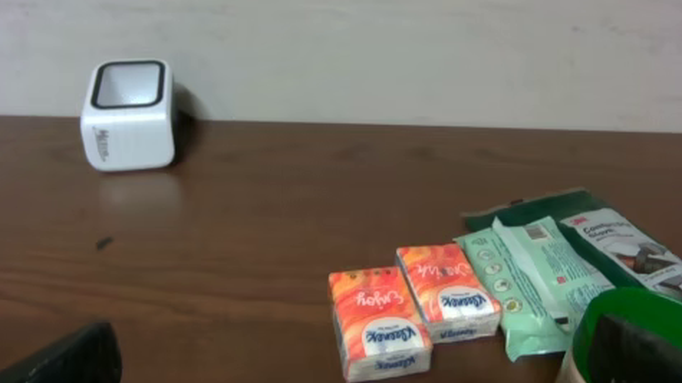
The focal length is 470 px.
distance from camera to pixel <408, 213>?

about 44.4 centimeters

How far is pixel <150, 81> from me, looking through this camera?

about 52.0 centimeters

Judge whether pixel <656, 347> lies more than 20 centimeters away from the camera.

no

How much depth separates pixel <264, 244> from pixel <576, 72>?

about 18.3 centimeters

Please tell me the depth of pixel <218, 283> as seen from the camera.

about 35.7 centimeters

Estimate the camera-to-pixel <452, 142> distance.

about 58.0 centimeters

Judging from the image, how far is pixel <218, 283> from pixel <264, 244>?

about 5.6 centimeters

